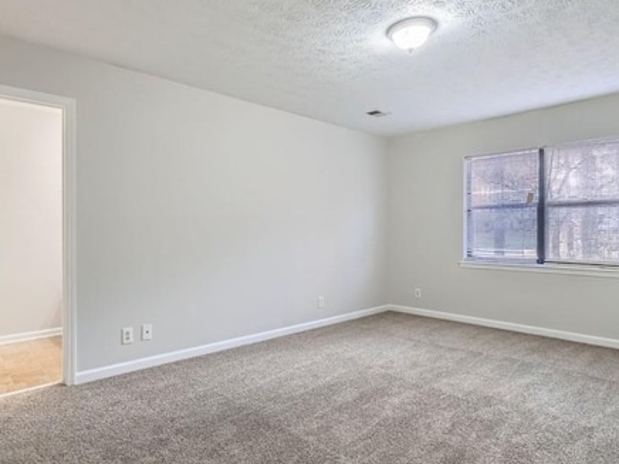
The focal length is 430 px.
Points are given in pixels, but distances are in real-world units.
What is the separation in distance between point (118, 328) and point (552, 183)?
15.2ft

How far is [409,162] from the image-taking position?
6.02m

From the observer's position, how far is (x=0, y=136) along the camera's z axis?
4.07 meters

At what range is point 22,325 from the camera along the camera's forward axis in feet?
13.9

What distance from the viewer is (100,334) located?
317 centimetres

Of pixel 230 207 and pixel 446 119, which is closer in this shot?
pixel 230 207

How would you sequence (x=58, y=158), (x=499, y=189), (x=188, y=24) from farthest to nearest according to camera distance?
(x=499, y=189), (x=58, y=158), (x=188, y=24)

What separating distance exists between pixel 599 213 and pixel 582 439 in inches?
110

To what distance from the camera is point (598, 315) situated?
4.69 meters

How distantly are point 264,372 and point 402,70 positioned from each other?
2.72m

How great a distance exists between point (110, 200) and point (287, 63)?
1.78 m

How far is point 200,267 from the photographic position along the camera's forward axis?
3900 mm

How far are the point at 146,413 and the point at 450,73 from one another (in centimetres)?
348

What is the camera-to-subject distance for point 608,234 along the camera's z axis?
4636 millimetres

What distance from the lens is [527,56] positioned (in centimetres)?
338

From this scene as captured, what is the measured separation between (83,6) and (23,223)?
2.92m

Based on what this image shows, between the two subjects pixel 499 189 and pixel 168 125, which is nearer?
pixel 168 125

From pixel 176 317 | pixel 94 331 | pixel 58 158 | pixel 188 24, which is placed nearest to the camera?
pixel 188 24

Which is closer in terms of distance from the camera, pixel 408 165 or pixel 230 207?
pixel 230 207

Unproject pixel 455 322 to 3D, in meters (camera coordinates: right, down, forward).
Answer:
(1.75, 1.11, 5.53)

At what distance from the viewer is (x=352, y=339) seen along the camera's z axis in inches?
181

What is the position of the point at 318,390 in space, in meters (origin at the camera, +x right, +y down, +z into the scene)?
(0.05, 1.15, 3.15)

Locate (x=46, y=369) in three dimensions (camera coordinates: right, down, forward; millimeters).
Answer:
(-2240, 1170, 3389)
